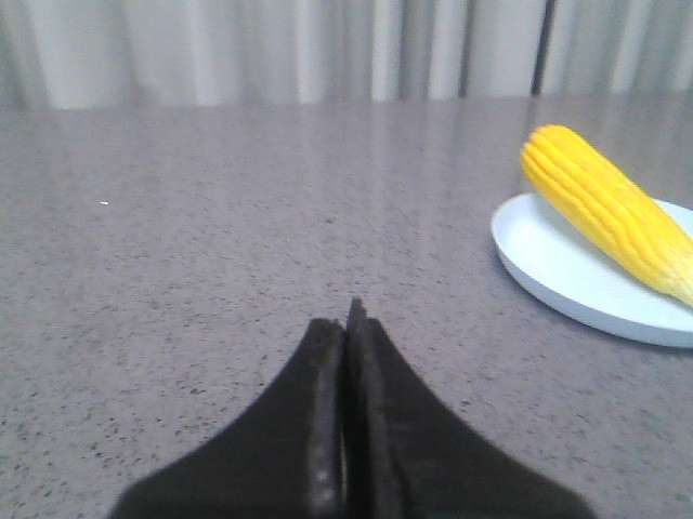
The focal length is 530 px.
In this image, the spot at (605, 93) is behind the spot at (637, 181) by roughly 28.9 cm.
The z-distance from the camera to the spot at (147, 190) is 47.4 cm.
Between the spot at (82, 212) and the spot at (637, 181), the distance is 50.3 cm.
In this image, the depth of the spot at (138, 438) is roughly 24.2 cm.
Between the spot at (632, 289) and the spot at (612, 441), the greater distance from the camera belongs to the spot at (632, 289).
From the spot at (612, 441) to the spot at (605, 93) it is 69.3 cm.
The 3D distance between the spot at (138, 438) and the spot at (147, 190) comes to 27.9 cm.
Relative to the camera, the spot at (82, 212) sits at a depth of 43.4 cm.
